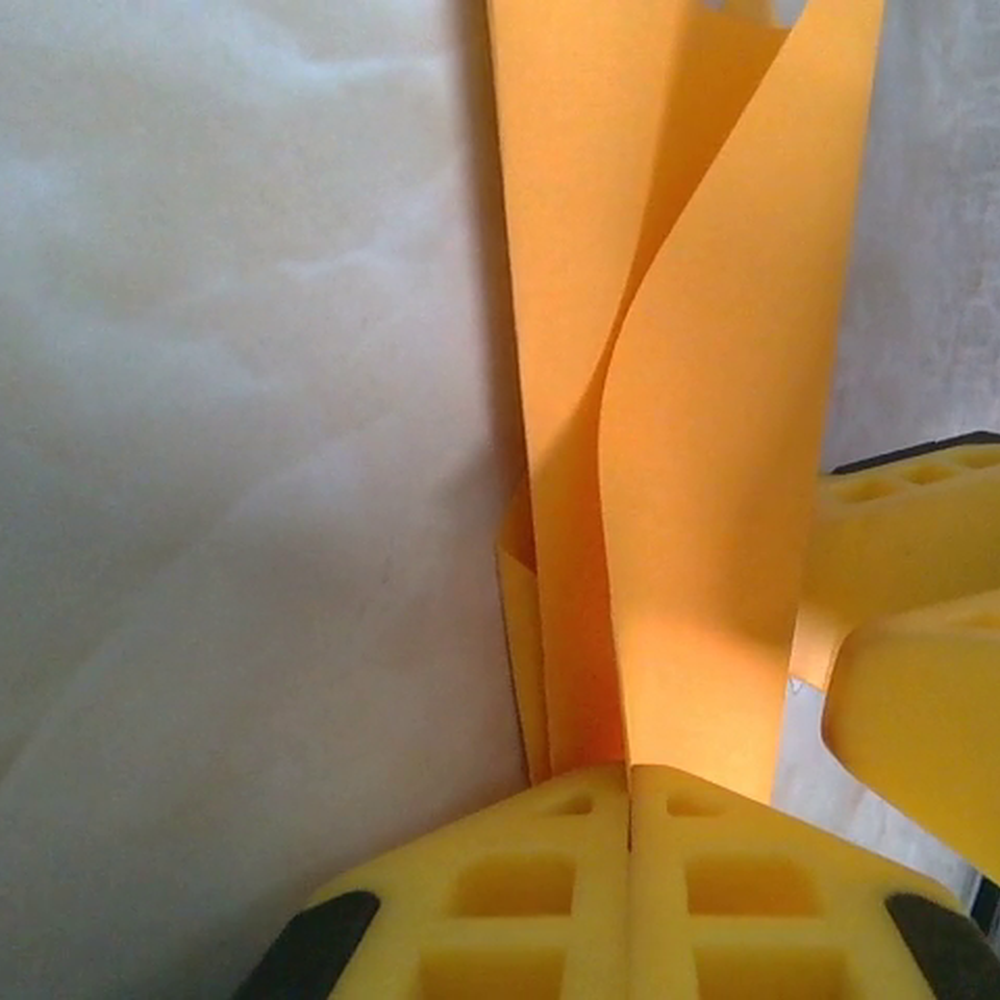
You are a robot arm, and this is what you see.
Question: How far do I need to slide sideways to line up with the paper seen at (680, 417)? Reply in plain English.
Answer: I need to move sideways to line up with the paper seen at (680, 417), and the move is 0.5 cm to the right.

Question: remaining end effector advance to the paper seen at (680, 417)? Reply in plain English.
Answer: Counting only the direction the gripper points, the paper seen at (680, 417) is ahead of the jaw tips by 1.9 cm.

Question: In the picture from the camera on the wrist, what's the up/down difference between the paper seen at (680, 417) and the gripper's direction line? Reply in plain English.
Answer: In the end effector frame, the vertical misalignment between the approach axis and the paper seen at (680, 417) is 4.0 cm up.

